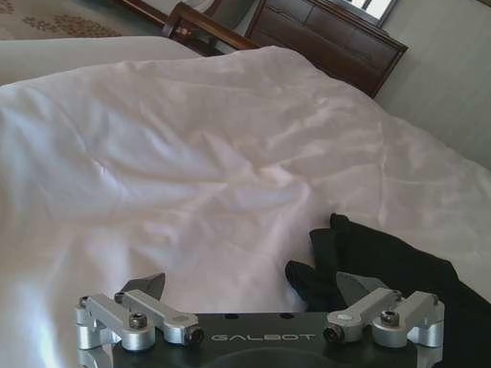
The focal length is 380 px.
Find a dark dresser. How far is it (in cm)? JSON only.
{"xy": [347, 48], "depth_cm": 280.1}
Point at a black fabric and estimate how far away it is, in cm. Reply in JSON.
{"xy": [490, 349], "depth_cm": 40.9}
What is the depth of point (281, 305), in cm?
32.0
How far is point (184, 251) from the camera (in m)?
0.324
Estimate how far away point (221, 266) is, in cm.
33.0
